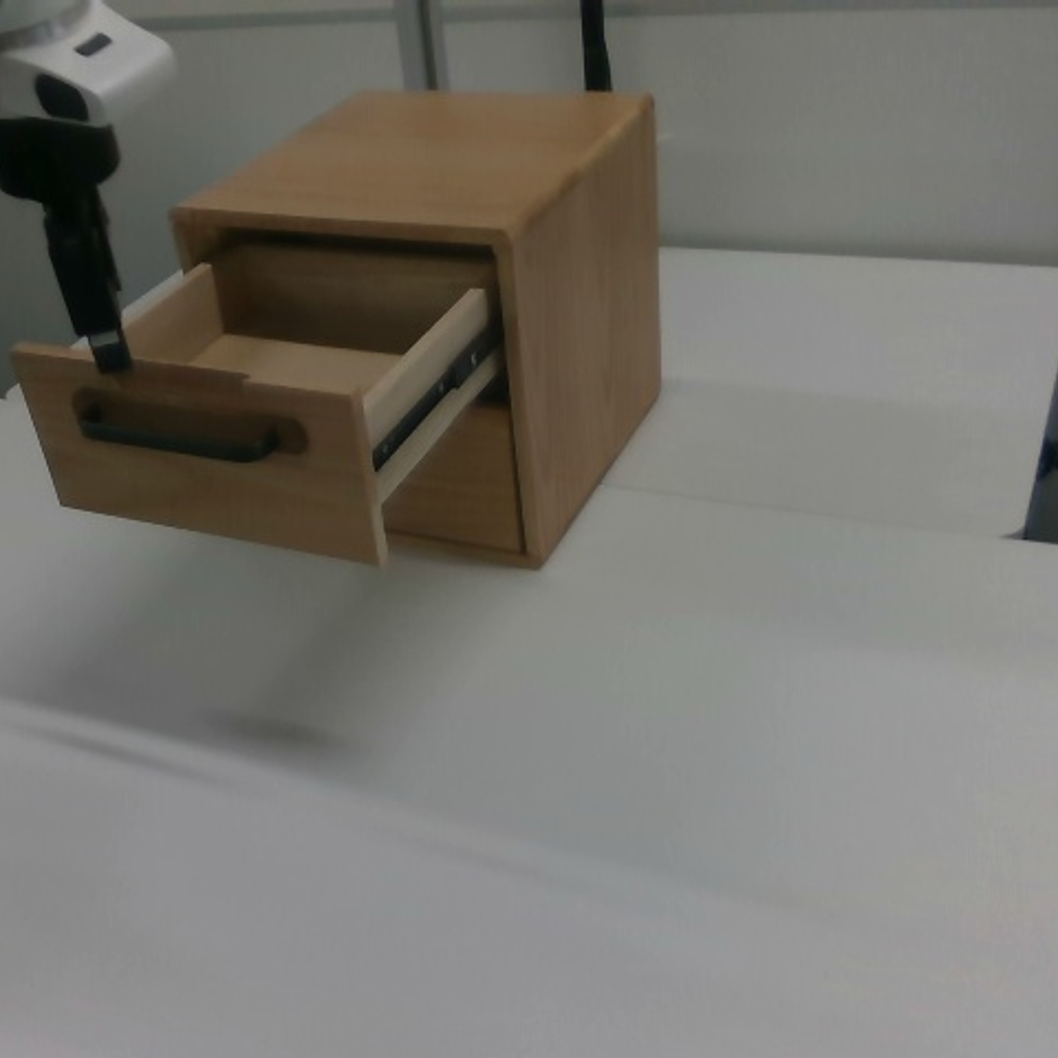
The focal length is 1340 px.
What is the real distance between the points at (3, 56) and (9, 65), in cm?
0.5
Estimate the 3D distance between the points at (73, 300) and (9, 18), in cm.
15.6
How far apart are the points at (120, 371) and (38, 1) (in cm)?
22.8
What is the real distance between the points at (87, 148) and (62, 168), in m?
0.018
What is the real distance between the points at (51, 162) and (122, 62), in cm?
8.0
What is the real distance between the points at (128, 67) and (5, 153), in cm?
9.7
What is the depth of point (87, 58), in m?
0.698
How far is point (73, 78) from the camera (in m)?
0.688
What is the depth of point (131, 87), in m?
0.699
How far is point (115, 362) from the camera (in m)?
0.826
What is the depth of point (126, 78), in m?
0.697
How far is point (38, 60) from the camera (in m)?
0.692
